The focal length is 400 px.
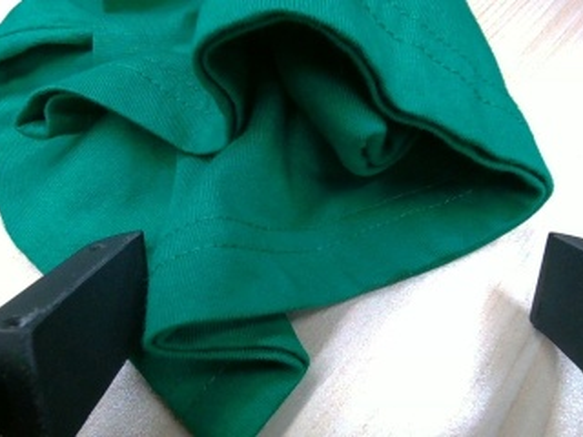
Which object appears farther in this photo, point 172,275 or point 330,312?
point 330,312

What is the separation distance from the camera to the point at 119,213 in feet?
0.313

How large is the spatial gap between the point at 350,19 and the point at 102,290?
0.198 feet

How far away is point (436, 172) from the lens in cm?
10.2

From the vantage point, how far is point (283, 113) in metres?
0.098

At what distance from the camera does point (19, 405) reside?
0.053 m

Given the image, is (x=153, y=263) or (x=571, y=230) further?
(x=571, y=230)

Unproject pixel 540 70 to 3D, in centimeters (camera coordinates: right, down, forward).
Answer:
(8.6, -5.1, 13.2)

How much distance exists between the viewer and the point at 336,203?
10.3 cm

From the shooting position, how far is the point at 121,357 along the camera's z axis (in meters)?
0.073

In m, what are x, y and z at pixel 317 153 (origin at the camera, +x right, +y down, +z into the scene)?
(0.007, -0.016, 0.097)

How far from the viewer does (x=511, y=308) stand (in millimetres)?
95

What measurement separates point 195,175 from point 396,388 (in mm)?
66

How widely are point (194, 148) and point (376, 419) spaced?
0.074 metres

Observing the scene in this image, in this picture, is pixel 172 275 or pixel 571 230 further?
pixel 571 230

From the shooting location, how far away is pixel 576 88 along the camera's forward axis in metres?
0.128

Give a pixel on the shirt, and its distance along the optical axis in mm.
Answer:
(266, 210), 86 mm

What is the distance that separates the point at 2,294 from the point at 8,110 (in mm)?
56
